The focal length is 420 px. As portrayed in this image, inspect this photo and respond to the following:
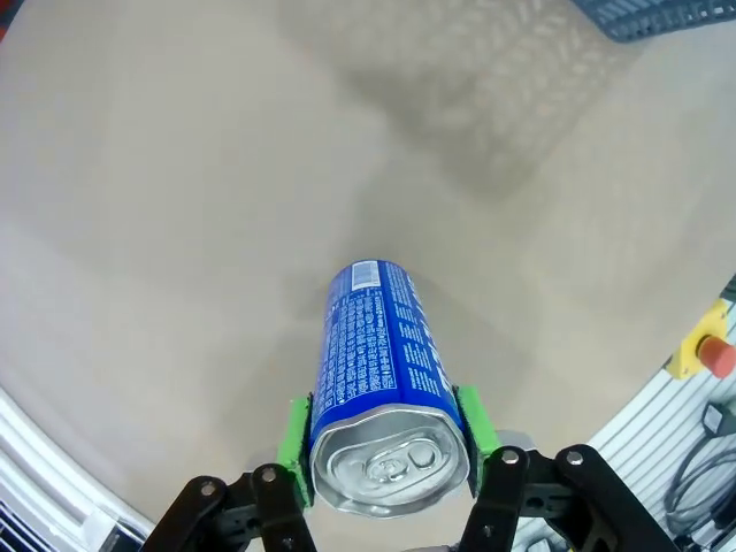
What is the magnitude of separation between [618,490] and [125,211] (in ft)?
0.97

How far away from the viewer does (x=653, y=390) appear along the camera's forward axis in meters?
0.42

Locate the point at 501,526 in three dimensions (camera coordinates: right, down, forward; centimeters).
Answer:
(2.8, 5.1, 7.5)

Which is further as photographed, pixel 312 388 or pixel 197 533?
pixel 312 388

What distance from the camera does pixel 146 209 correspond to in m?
0.24

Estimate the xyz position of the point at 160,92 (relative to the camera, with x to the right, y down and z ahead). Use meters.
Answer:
(-0.132, -0.120, 0.223)

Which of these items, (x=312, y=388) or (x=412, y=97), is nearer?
(x=412, y=97)

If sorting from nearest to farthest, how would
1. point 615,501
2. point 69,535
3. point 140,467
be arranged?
point 615,501, point 140,467, point 69,535

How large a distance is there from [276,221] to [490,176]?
13.0 cm

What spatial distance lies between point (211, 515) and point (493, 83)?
24.4cm

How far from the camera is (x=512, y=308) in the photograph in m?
0.26

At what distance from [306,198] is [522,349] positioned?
0.559ft

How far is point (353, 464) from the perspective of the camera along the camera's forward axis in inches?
4.38

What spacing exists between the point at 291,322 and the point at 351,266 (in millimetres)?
65

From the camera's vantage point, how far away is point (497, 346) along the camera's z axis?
0.27 meters

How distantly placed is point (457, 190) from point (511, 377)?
5.24 inches

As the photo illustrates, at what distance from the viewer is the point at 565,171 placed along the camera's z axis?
0.756 feet

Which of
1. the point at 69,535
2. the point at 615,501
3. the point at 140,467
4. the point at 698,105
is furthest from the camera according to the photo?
the point at 69,535

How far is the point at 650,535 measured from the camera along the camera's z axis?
0.208 feet

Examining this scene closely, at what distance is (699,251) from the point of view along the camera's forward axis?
240 millimetres

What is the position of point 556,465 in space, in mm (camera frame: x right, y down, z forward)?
(49, 47, 94)

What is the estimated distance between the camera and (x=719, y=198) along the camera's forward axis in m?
0.23

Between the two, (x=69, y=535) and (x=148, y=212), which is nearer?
(x=148, y=212)
